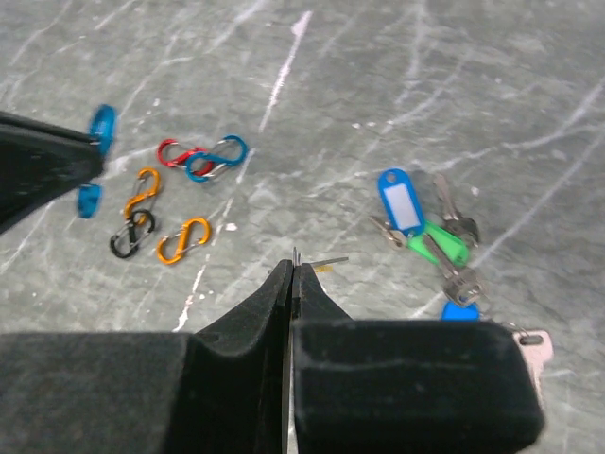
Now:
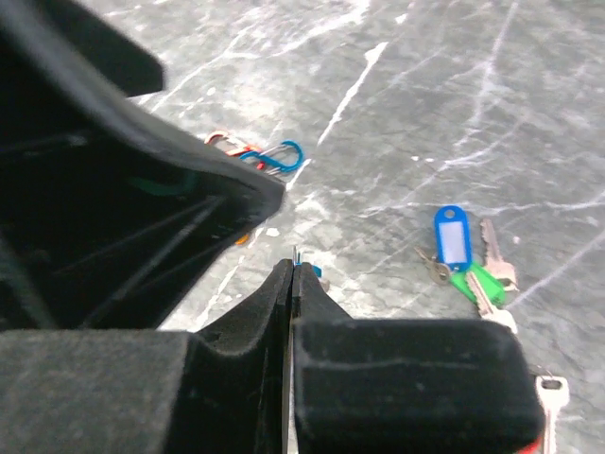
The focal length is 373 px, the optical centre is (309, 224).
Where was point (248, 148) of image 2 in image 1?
[195, 150]
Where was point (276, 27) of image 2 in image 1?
[204, 24]
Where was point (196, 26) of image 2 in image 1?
[133, 41]
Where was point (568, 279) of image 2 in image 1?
[539, 224]
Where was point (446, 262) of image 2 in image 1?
[400, 228]
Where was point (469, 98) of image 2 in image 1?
[404, 49]
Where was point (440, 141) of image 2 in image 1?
[379, 102]
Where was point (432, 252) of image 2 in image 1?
[385, 219]
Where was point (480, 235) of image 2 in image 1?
[435, 192]
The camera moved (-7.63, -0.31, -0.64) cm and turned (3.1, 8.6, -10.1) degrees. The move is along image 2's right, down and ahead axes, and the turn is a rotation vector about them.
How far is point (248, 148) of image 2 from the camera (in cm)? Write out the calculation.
Same point in image 1: (195, 150)
Lens distortion: small
With the camera's turn undone = (195, 150) rotated by (-3.1, -8.6, 10.1) degrees = (146, 142)
Shift in x = 146 - 248 = -102 px
Pixels from centre = 146 - 309 = -163 px
Depth = (focal length * move right - pixels from centre * move ahead) / shift = (373 * (-7.63) - (-163) * (-0.64)) / (-102) = (-2845.99 - 104.32) / (-102) = -2950.31 / (-102) = 28.9 cm
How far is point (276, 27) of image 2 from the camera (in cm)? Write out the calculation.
Same point in image 1: (204, 24)
Lens distortion: small
With the camera's turn undone = (204, 24) rotated by (-3.1, -8.6, 10.1) degrees = (181, 20)
Shift in x = 181 - 276 = -95 px
Pixels from centre = 181 - 309 = -128 px
Depth = (focal length * move right - pixels from centre * move ahead) / shift = (373 * (-7.63) - (-128) * (-0.64)) / (-95) = (-2845.99 - 81.92) / (-95) = -2927.91 / (-95) = 30.8 cm
